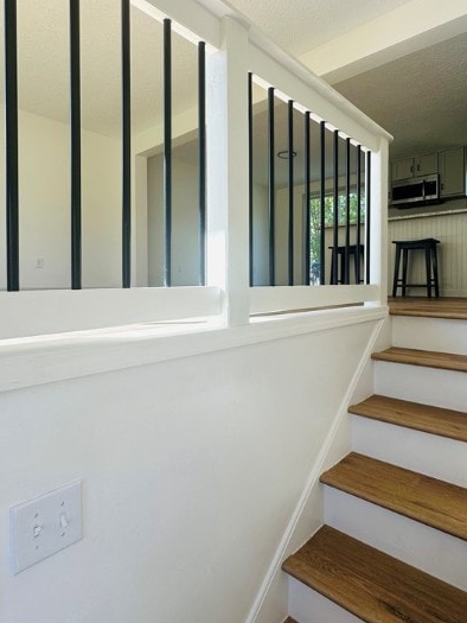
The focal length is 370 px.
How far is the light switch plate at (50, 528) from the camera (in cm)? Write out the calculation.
Opposite edges: (80, 482), (13, 573)
True size ≈ 20.5 cm
Size in the image = √((80 − 13)² + (573 − 482)²) = 113 px
Depth = focal length × true size ÷ size in the image = 370 × 20.5 ÷ 113 = 67.1 cm
